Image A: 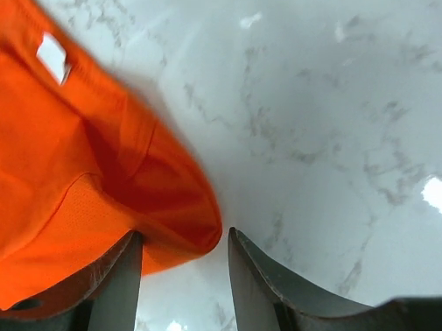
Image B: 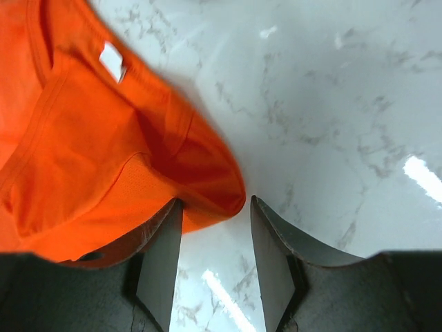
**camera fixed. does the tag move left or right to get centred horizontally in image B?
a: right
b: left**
a: right

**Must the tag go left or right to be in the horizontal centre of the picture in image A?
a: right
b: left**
a: right

